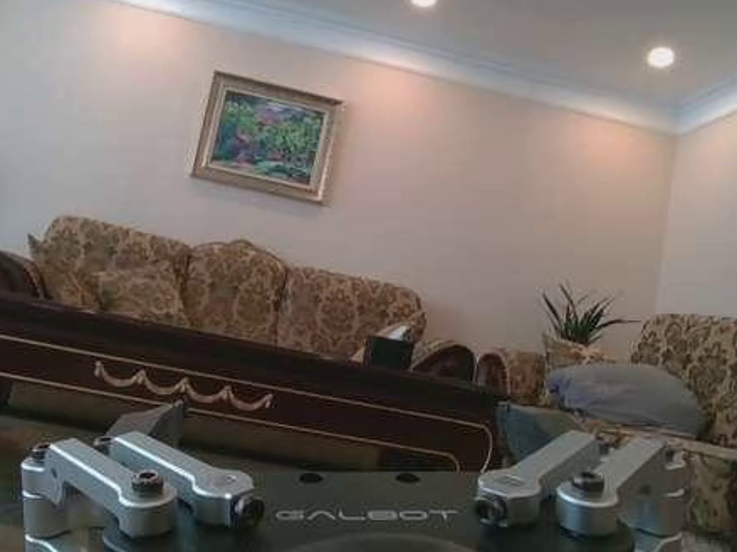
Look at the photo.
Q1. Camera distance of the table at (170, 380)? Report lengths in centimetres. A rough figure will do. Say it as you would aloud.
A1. One hundred fifty-five centimetres.

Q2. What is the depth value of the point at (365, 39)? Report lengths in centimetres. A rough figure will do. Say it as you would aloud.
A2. Three hundred eighty centimetres.

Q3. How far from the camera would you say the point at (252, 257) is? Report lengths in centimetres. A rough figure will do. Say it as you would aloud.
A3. Three hundred thirty-three centimetres.

